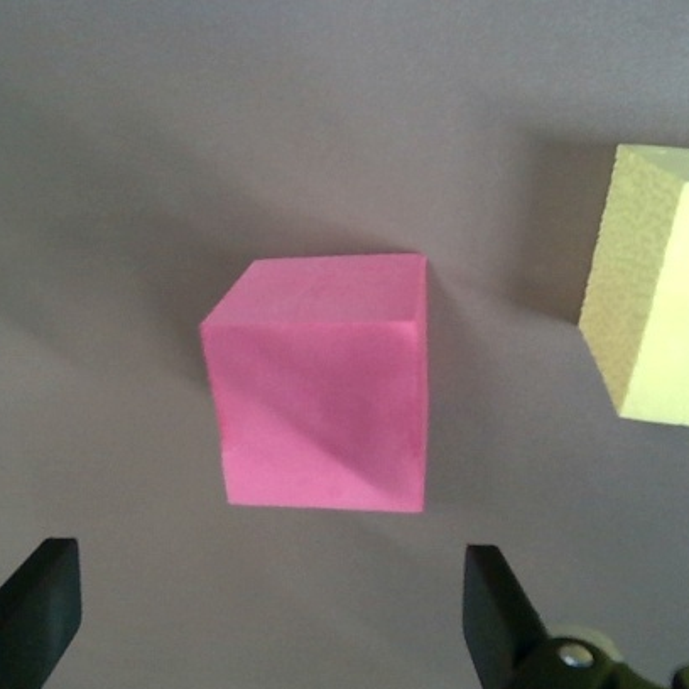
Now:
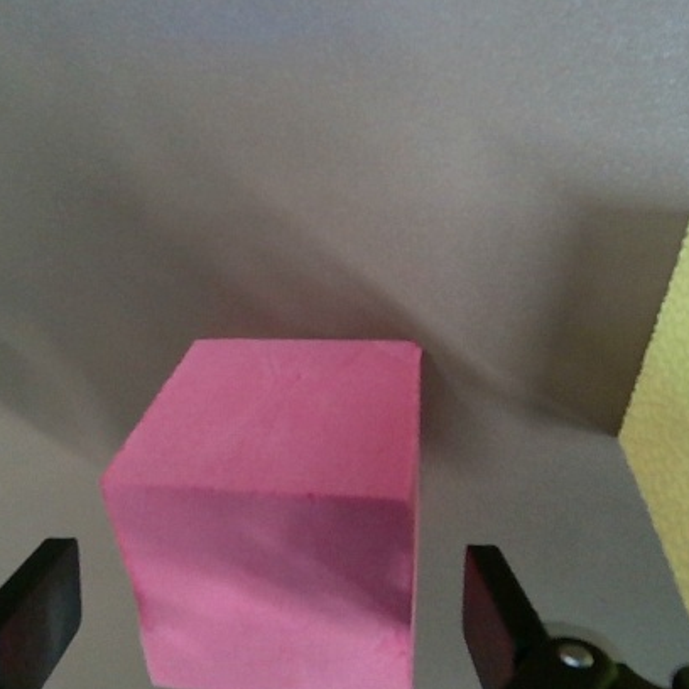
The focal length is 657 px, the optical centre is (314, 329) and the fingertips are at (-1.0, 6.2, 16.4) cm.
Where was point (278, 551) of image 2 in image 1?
[325, 374]
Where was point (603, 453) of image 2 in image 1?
[568, 338]
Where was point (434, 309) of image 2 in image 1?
[434, 228]
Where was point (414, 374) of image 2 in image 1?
[421, 268]
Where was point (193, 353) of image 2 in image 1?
[254, 266]
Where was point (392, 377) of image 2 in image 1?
[404, 269]
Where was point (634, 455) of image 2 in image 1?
[587, 330]
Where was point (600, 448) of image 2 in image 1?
[565, 334]
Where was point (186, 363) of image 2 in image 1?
[250, 271]
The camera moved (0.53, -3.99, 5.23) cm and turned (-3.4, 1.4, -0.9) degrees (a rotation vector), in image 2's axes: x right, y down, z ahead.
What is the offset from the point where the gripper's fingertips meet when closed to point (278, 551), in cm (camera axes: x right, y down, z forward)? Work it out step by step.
Match in image 1: (325, 374)
Lens distortion: small
Without the rotation = (325, 374) rotated by (3.4, -1.4, 0.9) degrees = (309, 335)
Shift in y = 335 - 551 = -216 px
Pixels from centre = 335 - 329 = 6 px
Depth = (focal length * move down - pixels from centre * move ahead) / shift = (657 * (-3.99) - 6 * 5.23) / (-216) = (-2621.43 - 31.38) / (-216) = -2652.81 / (-216) = 12.3 cm
Right of the camera = (x - centre x) * depth / focal length = (278 - 314) * 12.3 / 657 = -0.7 cm
Down from the camera = (y - centre y) * depth / focal length = (551 - 329) * 12.3 / 657 = 4.2 cm
From the fingertips = (right, down, depth) - fingertips = (-0.7, 4.2, 12.3) - (-1.0, 6.2, 16.4) = (0.3, -2.0, -4.1) cm
Would the fingertips close on that exact spot? no
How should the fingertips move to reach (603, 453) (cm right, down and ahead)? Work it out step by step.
Match in image 1: (568, 338)
Lens distortion: small
Without the rotation = (568, 338) rotated by (3.4, -1.4, 0.9) degrees = (550, 303)
Shift in y = 303 - 453 = -150 px
Pixels from centre = 303 - 329 = -26 px
Depth = (focal length * move down - pixels from centre * move ahead) / shift = (657 * (-3.99) - (-26) * 5.23) / (-150) = (-2621.43 - (-135.98)) / (-150) = -2485.45 / (-150) = 16.6 cm
Right of the camera = (x - centre x) * depth / focal length = (603 - 314) * 16.6 / 657 = 7.3 cm
Down from the camera = (y - centre y) * depth / focal length = (453 - 329) * 16.6 / 657 = 3.1 cm
From the fingertips = (right, down, depth) - fingertips = (7.3, 3.1, 16.6) - (-1.0, 6.2, 16.4) = (8.3, -3.1, 0.2) cm
Would the fingertips close on that exact spot? no
